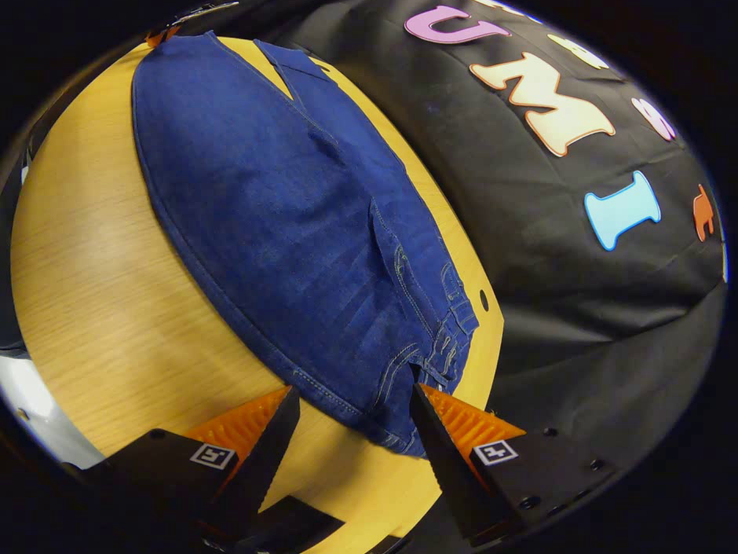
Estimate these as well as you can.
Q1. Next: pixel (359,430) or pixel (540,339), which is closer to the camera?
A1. Pixel (359,430).

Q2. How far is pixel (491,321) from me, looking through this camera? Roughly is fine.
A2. About 0.56 metres.

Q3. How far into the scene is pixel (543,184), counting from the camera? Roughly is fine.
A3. About 0.47 metres.

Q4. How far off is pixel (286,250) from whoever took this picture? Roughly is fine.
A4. About 0.17 metres.

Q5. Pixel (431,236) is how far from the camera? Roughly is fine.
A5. About 0.42 metres.

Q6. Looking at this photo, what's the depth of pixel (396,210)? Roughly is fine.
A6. About 0.34 metres.

